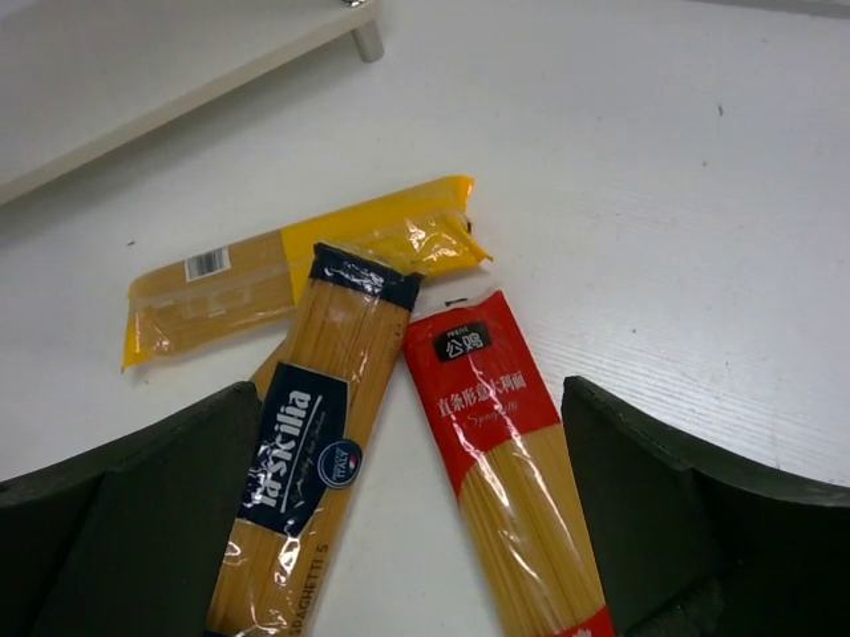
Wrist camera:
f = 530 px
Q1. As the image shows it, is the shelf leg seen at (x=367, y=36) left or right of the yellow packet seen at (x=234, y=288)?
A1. right

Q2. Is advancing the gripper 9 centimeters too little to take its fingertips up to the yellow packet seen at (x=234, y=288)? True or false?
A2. true

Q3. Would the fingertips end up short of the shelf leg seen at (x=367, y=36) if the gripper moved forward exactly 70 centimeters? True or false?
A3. false

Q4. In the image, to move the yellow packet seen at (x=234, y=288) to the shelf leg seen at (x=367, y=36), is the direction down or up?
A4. up

